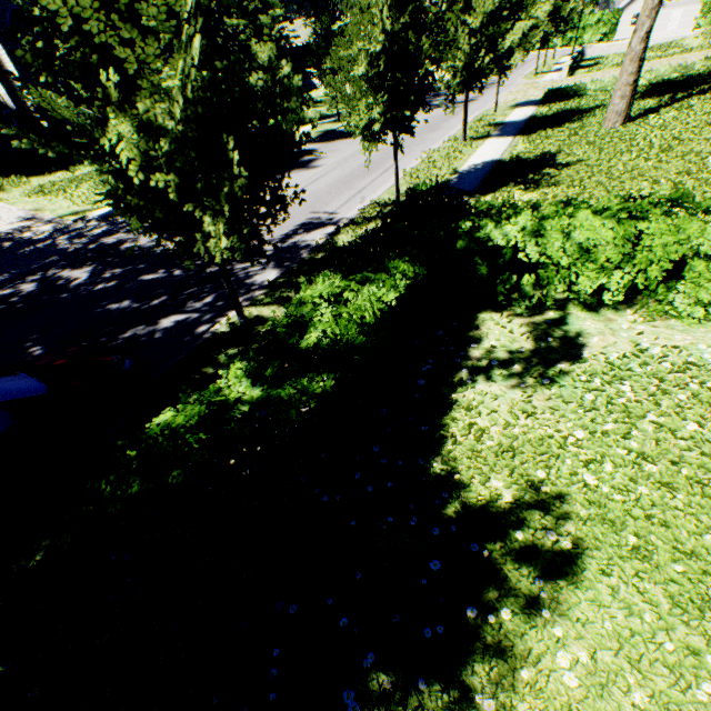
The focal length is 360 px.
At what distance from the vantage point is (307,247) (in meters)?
10.2

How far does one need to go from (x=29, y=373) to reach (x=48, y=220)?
47.8ft

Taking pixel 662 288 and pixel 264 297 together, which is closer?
pixel 662 288

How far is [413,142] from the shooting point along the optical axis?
1847 centimetres

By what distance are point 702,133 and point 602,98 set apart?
1087 cm

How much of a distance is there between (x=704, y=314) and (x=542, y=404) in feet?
9.52

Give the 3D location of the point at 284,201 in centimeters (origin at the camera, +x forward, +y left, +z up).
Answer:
(472, 94, 204)

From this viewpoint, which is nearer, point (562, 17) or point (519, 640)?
point (519, 640)

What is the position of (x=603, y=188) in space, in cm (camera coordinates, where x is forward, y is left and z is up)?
(974, -680, 458)

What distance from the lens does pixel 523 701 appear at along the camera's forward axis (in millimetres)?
2631

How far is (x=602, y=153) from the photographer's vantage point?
1194 cm

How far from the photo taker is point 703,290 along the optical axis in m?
4.80

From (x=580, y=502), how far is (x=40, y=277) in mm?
14546

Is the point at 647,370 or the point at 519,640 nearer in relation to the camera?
the point at 519,640

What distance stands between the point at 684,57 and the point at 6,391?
3920 centimetres

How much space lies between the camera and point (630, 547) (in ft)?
10.5

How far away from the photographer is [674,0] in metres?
50.5

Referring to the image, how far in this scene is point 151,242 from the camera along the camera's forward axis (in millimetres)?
12016

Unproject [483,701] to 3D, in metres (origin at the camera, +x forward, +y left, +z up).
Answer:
(2.68, -0.97, -2.61)

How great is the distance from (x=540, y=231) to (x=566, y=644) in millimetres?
4945

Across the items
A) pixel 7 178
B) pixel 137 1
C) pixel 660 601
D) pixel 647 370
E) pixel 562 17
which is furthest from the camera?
pixel 562 17

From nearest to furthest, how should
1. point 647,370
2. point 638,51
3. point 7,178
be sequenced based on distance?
point 647,370 → point 638,51 → point 7,178

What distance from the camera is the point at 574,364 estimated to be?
5039 mm
